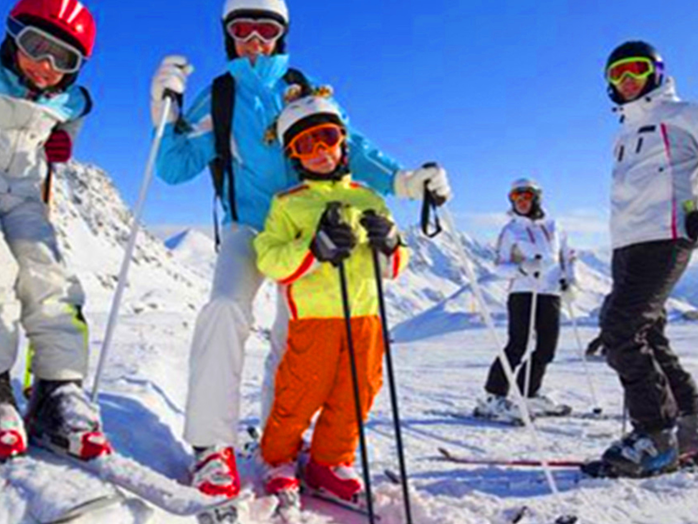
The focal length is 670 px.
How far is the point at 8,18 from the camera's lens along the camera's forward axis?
3.10 metres

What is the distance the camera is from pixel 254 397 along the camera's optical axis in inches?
291

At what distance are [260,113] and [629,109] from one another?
97.1 inches

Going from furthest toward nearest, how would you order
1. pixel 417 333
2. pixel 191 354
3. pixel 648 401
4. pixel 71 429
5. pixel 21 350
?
pixel 417 333 → pixel 21 350 → pixel 648 401 → pixel 191 354 → pixel 71 429

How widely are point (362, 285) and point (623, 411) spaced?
10.2 ft

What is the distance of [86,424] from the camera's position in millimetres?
2786

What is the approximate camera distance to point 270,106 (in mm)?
3901

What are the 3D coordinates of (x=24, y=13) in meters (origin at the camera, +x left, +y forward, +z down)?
(1.46, 3.06, -1.11)

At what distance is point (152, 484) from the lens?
2481mm

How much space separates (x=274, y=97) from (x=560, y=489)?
2.82 metres

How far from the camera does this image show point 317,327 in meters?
3.43

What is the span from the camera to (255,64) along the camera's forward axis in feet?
13.0

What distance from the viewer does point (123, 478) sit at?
99.2 inches

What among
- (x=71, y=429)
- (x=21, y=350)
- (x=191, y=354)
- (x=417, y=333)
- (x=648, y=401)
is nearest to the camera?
(x=71, y=429)

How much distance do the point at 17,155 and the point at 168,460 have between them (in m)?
1.69

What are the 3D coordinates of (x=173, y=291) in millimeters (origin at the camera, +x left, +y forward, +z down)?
(18906, 72485, 3221)

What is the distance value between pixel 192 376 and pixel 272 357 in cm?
85

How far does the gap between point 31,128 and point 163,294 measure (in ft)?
186

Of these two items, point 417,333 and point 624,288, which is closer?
point 624,288

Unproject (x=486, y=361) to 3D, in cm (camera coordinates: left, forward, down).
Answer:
(-274, 1330, 199)

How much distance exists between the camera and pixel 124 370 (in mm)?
5591

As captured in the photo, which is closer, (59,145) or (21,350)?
(59,145)

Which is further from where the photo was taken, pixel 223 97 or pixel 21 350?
pixel 21 350
